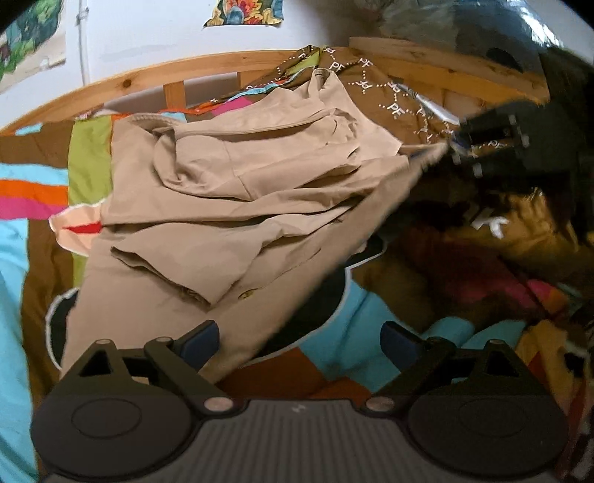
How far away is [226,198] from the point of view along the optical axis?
332 mm

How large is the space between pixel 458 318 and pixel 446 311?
1.3cm

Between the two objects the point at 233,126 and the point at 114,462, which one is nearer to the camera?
the point at 114,462

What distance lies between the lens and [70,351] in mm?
155

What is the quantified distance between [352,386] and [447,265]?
153 millimetres

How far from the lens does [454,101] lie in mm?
529

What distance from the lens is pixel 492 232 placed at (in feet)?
0.926

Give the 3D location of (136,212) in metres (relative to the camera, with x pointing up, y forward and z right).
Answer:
(0.058, 0.296, -0.201)

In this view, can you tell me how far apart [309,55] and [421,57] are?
30.0 cm

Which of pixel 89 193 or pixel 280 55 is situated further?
pixel 280 55

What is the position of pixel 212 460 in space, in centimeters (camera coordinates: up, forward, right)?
(-3.8, 4.1, -1.7)

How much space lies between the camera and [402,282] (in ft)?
0.748

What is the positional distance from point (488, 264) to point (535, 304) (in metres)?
0.070

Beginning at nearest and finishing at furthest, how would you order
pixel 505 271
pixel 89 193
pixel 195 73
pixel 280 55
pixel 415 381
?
pixel 415 381, pixel 505 271, pixel 89 193, pixel 195 73, pixel 280 55

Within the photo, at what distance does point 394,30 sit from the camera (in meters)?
0.515

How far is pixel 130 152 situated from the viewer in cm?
36.2

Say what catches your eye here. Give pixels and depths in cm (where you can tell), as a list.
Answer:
- beige garment (230, 193): 32.6 cm
- colourful patchwork bedspread (33, 193)

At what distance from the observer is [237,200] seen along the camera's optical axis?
33.1 centimetres
